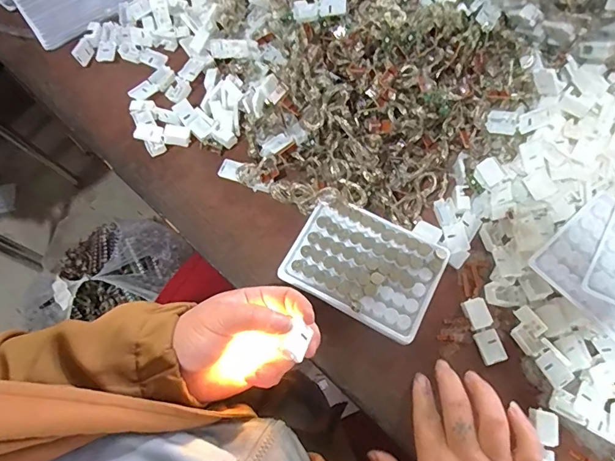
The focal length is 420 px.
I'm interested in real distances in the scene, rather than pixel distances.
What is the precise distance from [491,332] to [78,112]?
0.478 m

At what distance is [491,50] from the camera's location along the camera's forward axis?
1.325ft

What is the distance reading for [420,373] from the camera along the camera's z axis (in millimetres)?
354

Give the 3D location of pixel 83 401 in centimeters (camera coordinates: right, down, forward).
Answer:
(-12.1, 9.3, 22.5)

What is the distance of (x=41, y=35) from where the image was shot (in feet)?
1.603

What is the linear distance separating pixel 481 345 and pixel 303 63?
1.022ft

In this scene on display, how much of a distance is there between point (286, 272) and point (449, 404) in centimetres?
16.9

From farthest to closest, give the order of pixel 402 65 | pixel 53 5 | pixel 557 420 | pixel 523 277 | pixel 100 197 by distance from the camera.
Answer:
pixel 100 197 → pixel 53 5 → pixel 402 65 → pixel 523 277 → pixel 557 420

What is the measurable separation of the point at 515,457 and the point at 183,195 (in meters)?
0.362

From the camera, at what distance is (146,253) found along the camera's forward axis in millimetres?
902

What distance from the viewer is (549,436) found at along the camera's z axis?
1.061 feet

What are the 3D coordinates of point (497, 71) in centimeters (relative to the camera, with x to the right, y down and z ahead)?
(18.4, -15.5, 40.4)

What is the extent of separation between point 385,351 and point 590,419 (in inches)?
6.48

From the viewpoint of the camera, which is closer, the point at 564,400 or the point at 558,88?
the point at 564,400

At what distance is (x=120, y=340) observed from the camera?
31.0 cm

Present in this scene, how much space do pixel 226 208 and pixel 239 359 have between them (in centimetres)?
16.8

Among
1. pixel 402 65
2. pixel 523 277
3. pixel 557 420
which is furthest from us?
pixel 402 65

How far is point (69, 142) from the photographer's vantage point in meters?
1.328

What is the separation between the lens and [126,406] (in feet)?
0.782

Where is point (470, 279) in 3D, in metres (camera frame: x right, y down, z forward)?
(0.151, 0.045, 0.385)

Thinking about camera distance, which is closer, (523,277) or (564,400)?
(564,400)

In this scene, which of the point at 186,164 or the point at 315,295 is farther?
the point at 186,164

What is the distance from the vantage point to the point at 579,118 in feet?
1.255
